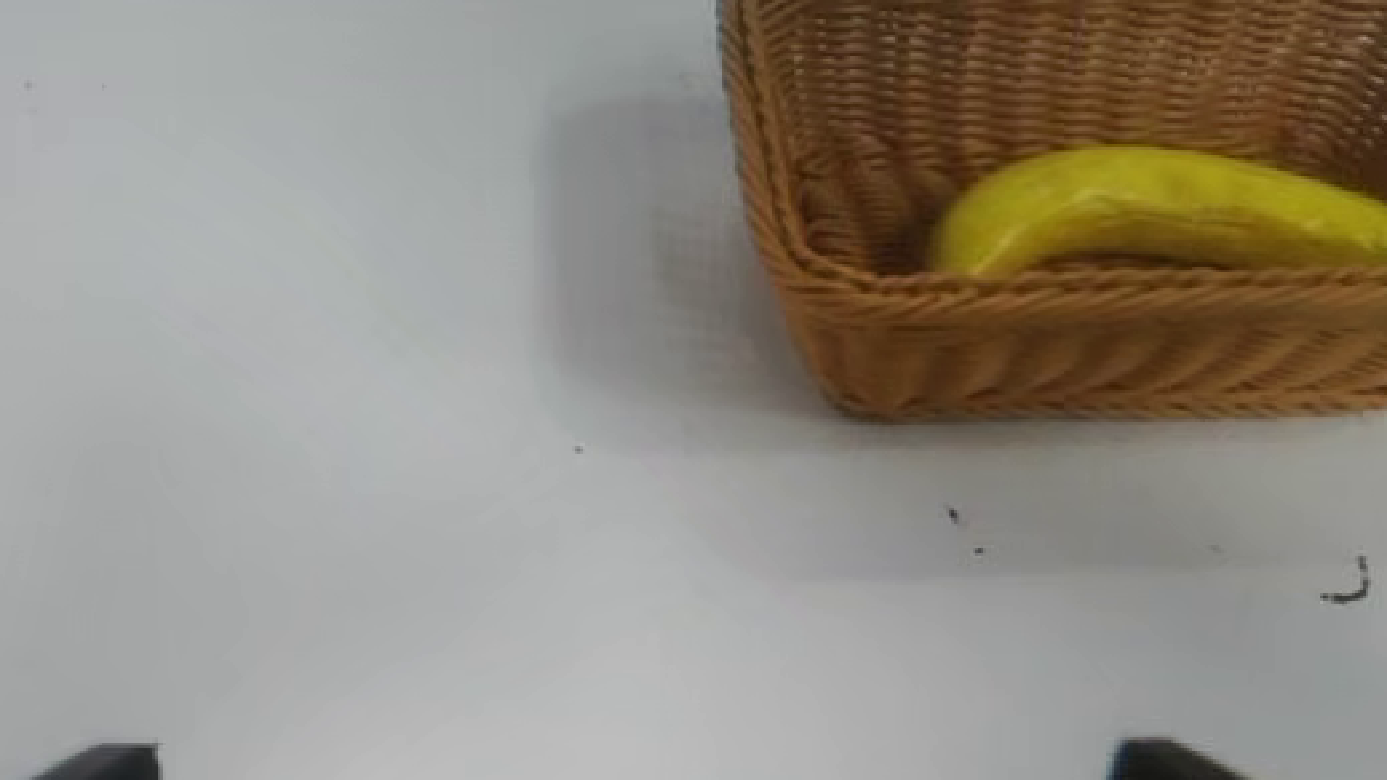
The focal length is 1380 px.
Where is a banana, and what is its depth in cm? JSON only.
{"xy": [1187, 212], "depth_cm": 47.8}
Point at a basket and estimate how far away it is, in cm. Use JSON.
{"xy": [1062, 364], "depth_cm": 44.3}
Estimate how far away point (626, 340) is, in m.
0.509
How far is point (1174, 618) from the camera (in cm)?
43.7
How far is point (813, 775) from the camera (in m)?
0.398
